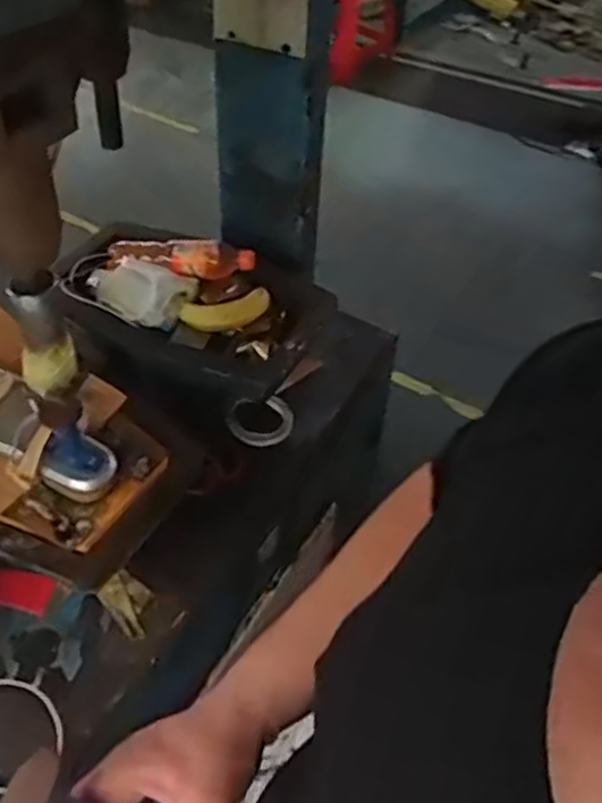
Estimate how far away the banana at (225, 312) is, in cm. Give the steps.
Endpoints: (179, 320), (271, 301)
Real size ≈ 13.5 cm
Size in the image = √((271 - 179)² + (320 - 301)²) = 94 px
Focal length ≈ 740 px
Depth = focal length · real size / size in the image = 740 · 13.5 / 94 = 106.3 cm
